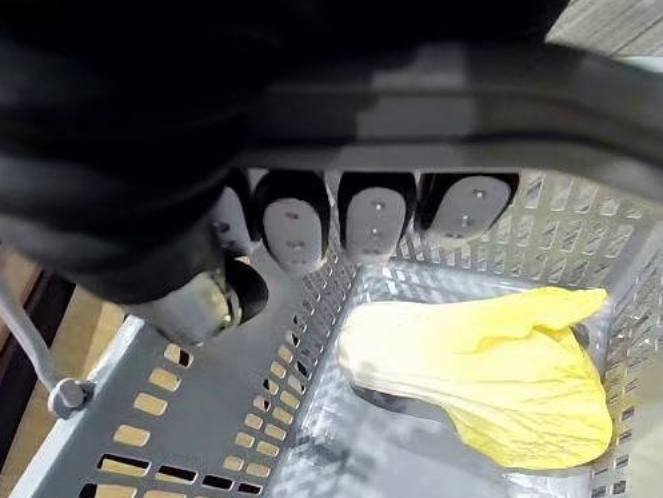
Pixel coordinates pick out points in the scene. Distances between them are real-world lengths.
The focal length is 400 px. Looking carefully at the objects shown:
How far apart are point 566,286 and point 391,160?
291 mm

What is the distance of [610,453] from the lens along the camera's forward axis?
0.789ft

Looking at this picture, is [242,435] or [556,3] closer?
[556,3]

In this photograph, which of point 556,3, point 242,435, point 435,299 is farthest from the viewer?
point 435,299

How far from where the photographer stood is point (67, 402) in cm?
13.1

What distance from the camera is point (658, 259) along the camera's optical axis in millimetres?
246

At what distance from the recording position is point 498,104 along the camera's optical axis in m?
0.061

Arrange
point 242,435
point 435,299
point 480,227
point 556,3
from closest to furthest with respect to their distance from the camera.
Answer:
point 556,3 < point 480,227 < point 242,435 < point 435,299

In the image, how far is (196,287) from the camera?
8.2 centimetres

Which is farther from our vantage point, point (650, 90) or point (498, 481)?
point (498, 481)

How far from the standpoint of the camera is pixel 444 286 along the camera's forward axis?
355 mm

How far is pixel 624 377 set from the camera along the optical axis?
25.4 cm

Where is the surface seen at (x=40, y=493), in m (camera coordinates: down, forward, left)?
(0.082, 0.122, 0.097)

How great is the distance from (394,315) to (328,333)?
2.29 inches

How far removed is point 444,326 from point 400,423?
8.2cm

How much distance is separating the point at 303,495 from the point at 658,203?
11.59 inches

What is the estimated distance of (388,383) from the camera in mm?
286

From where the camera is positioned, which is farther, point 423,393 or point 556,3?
point 423,393

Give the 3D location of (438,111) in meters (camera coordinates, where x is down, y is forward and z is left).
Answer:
(-0.020, 0.062, -0.015)

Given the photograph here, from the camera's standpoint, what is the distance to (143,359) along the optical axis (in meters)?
0.155

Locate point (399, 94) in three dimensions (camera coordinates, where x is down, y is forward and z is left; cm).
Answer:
(-2.2, 6.0, -1.0)

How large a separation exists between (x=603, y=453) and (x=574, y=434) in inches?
0.78

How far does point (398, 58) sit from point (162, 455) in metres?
0.193
